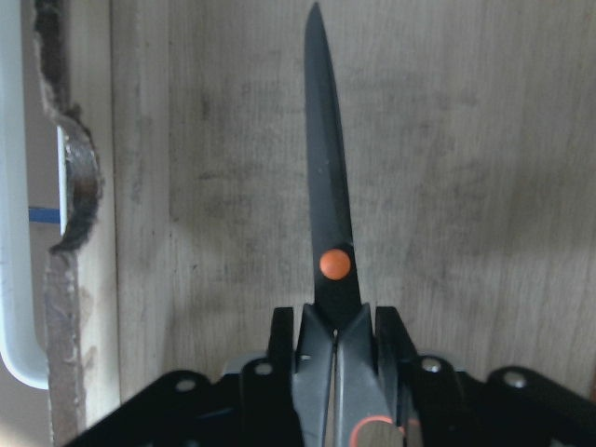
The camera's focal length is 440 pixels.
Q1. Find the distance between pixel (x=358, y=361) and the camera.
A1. About 0.139 m.

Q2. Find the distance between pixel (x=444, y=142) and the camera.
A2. About 0.194 m.

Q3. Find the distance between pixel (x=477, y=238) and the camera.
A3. About 0.201 m.

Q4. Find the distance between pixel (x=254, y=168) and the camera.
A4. About 0.193 m.

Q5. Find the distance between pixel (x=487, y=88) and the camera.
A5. About 0.192 m.

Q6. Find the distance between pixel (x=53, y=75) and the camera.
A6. About 0.122 m.

